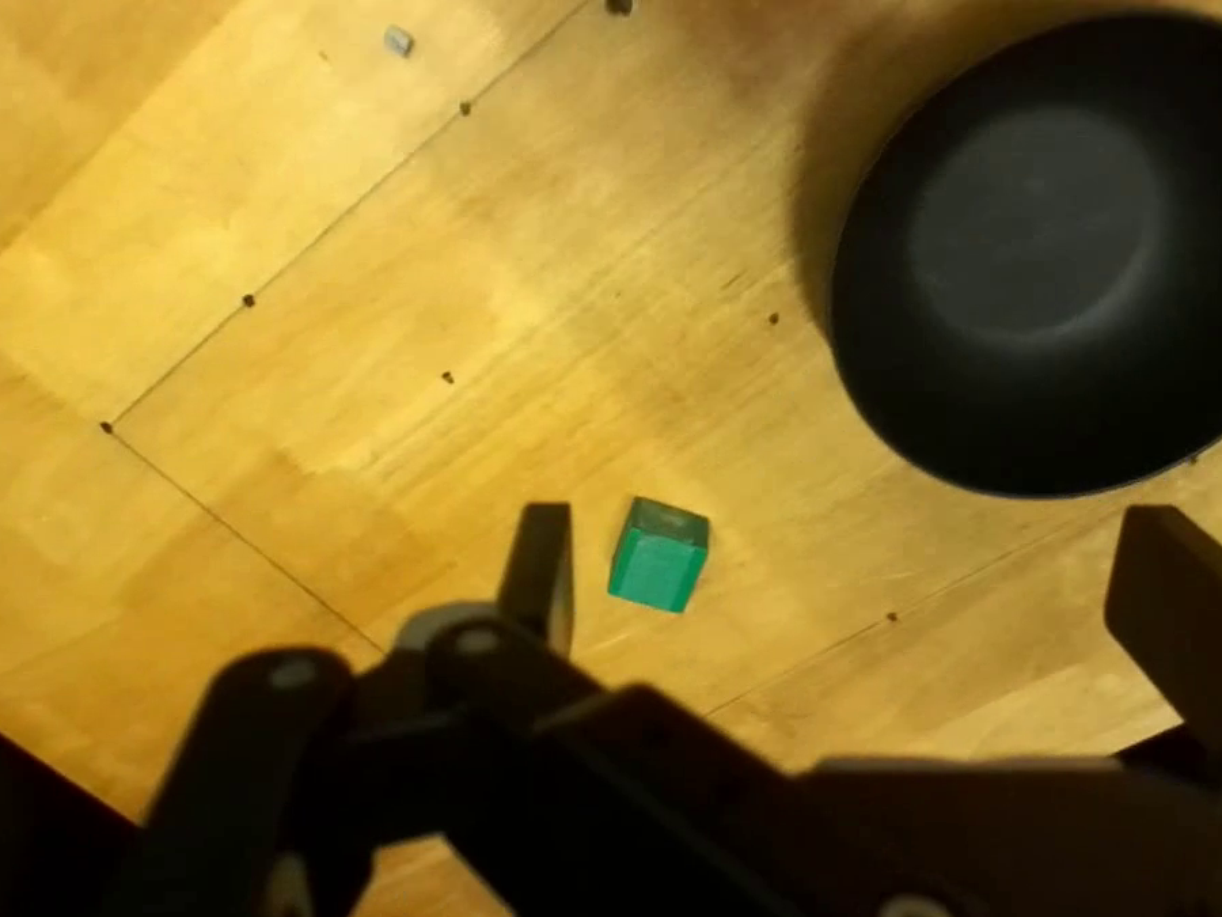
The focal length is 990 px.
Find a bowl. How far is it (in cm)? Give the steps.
Pixel: (1078, 264)
Edges: (968, 69), (1216, 442)
Apparent span = sqrt((1216 - 968)^2 + (442 - 69)^2) = 448 px
Real span ≈ 16.8 cm
Distance = focal length * real span / apparent span = 990 * 16.8 / 448 = 37.1 cm
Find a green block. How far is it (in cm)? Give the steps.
Pixel: (657, 559)
Edges: (645, 606), (675, 506)
Apparent span = sqrt((675 - 645)^2 + (606 - 506)^2) = 104 px
Real span ≈ 4.9 cm
Distance = focal length * real span / apparent span = 990 * 4.9 / 104 = 46.6 cm
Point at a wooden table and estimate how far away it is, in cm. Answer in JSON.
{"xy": [136, 175], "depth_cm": 39.6}
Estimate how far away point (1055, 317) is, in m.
0.41
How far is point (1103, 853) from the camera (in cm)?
8.7
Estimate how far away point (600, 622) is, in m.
0.51
